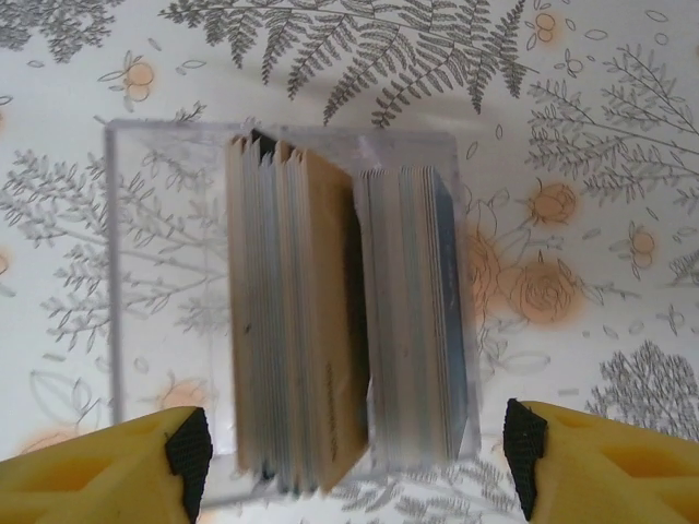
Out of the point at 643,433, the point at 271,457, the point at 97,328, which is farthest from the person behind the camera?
the point at 97,328

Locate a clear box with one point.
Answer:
[164, 273]

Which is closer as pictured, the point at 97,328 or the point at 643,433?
the point at 643,433

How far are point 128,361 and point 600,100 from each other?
0.759ft

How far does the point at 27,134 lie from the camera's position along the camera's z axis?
169 mm

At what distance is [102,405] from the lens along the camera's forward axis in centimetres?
16.4

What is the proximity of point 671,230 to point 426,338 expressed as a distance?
0.144 m

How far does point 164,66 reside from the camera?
17.6 centimetres

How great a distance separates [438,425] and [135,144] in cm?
15.6

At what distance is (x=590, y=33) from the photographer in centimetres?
19.4

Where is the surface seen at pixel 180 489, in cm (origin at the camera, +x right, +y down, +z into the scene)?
(-3.2, 4.3, 7.9)

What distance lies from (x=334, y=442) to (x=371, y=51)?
0.157 m

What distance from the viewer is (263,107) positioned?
0.178m

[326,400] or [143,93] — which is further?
[143,93]

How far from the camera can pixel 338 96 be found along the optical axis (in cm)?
18.1

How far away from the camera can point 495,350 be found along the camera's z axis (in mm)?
179

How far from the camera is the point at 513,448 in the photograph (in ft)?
0.294

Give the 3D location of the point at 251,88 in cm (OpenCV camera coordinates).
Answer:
(-4.2, -7.3, 17.8)
